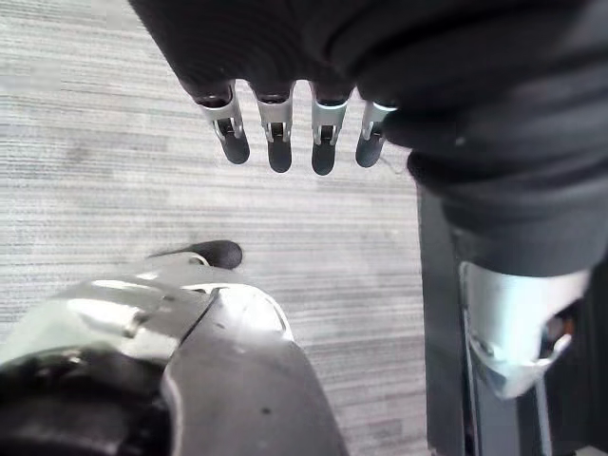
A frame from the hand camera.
### Please report the distance between the lens and the point at (319, 83). (Unit: inches)
That's 3.7 inches.

### Estimate the distance from the camera to the point at (11, 93). (Unit: inches)
Close to 20.1 inches.

### Which has more distance from the camera: the point at (205, 47) or the point at (176, 241)?
The point at (176, 241) is the farther one.

### Please tell me the depth of the point at (100, 33) as seen from the camera. (Unit: inches)
Approximately 22.1 inches.

### Find the depth of the point at (456, 140). (Unit: inches)
Around 2.3 inches.

### what depth is the point at (216, 168) at
(Unit: inches)
23.8 inches from the camera.

### The point at (456, 140) and the point at (176, 241): distance? (Unit: inches)
approx 23.3 inches

### The point at (216, 168) and the point at (205, 47): distance? (Unit: inches)
Around 22.4 inches.

